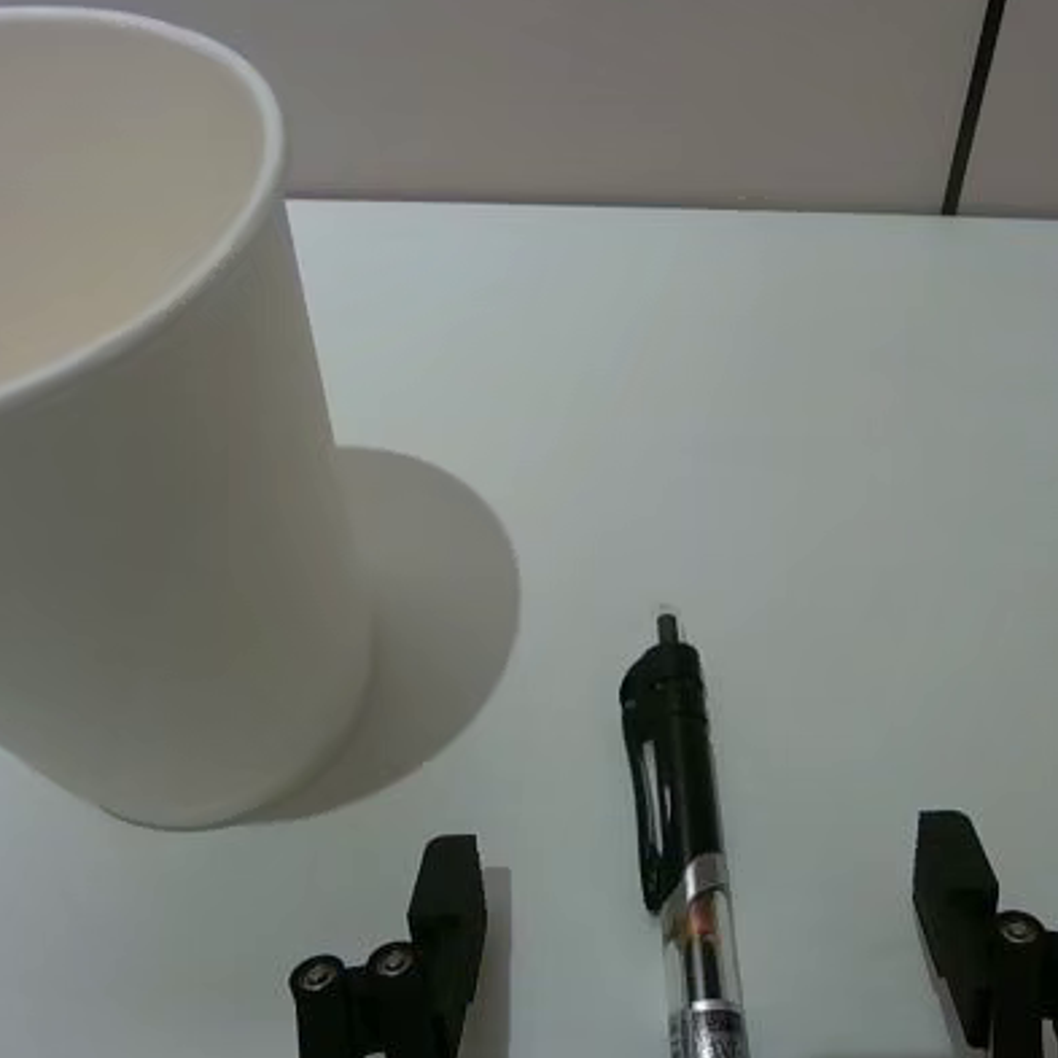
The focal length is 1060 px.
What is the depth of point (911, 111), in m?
0.28
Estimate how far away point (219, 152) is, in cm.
15.1
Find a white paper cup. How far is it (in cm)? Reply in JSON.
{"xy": [79, 415], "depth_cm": 10.7}
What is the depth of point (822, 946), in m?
0.19
